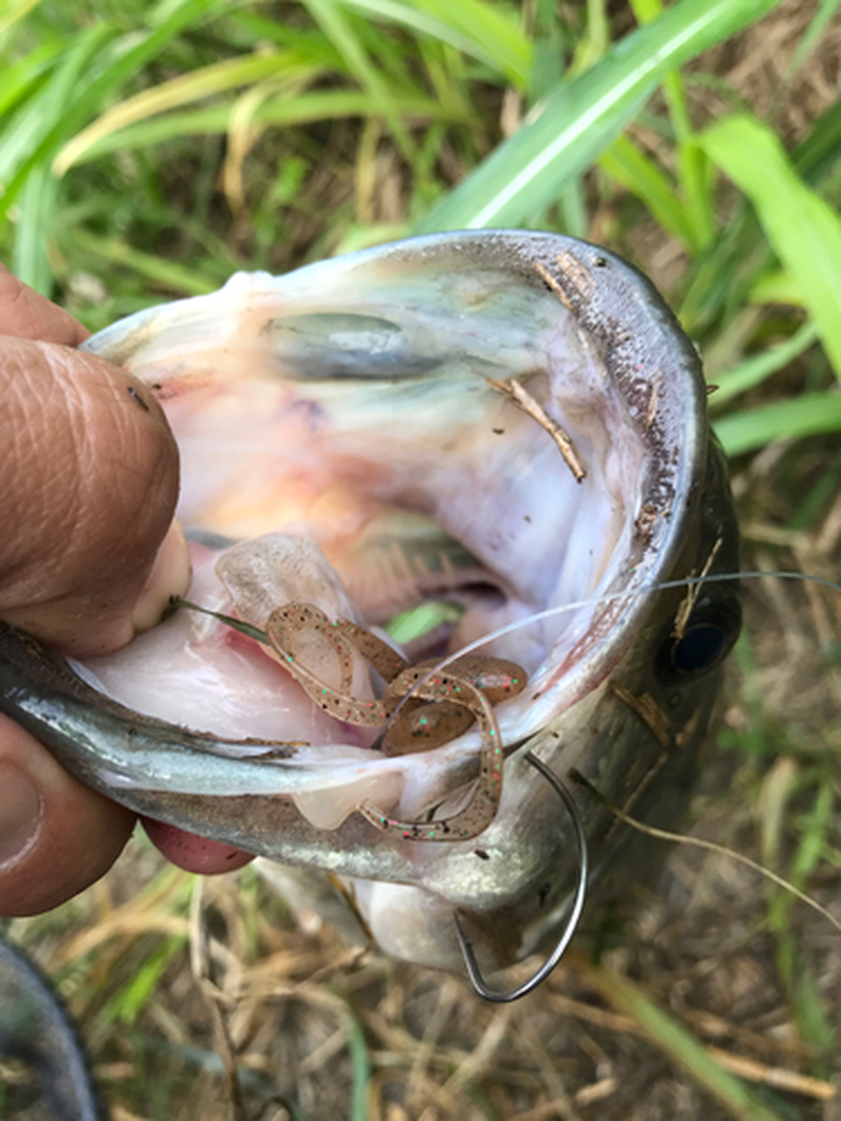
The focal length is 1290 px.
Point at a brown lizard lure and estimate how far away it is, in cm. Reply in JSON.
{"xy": [416, 716], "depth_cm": 18.8}
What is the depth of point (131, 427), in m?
0.174
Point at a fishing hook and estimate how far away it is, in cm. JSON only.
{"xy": [573, 915], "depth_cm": 19.0}
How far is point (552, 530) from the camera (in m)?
0.216
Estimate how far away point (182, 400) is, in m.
0.203
